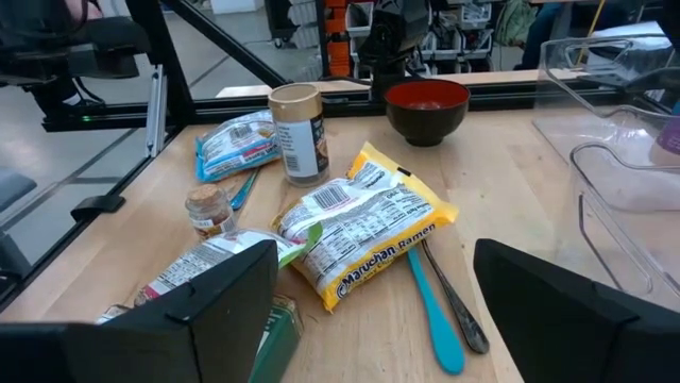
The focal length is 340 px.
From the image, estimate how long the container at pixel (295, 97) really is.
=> around 4.7 inches
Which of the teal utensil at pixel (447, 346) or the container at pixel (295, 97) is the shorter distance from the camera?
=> the teal utensil
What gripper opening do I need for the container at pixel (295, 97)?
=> around 2.1 inches
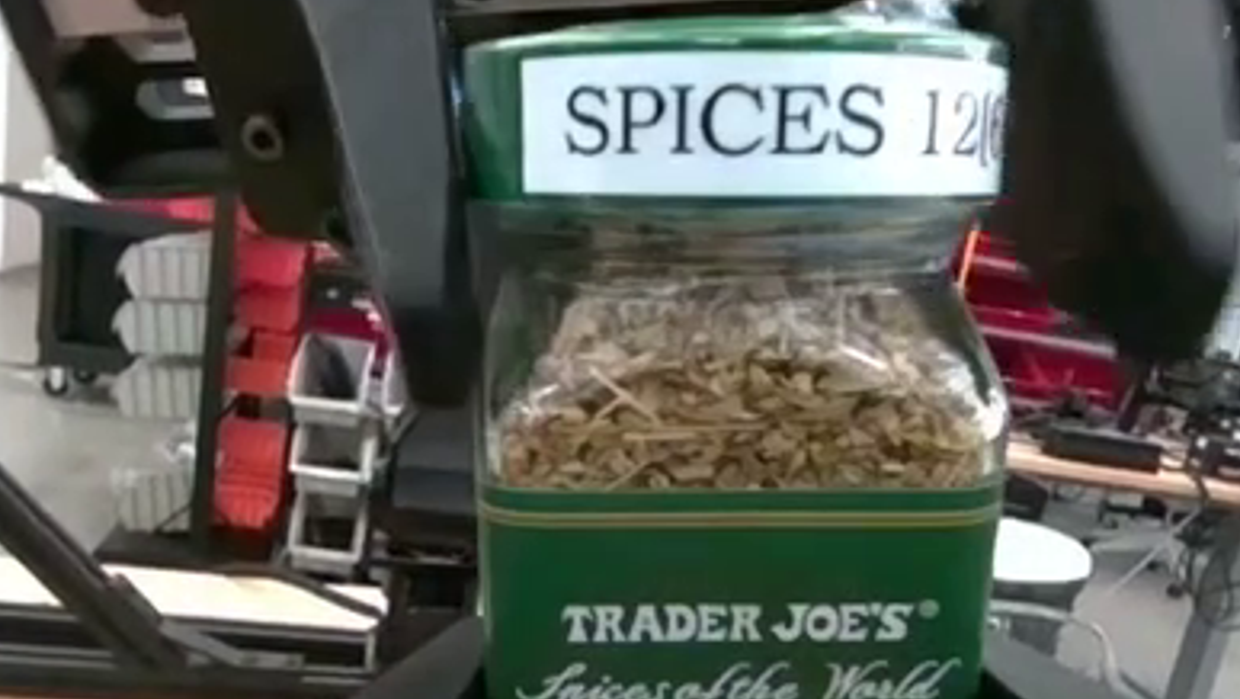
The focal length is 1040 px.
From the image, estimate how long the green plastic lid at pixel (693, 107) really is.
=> around 1.6 inches
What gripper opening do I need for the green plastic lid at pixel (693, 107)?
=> around 0.5 inches
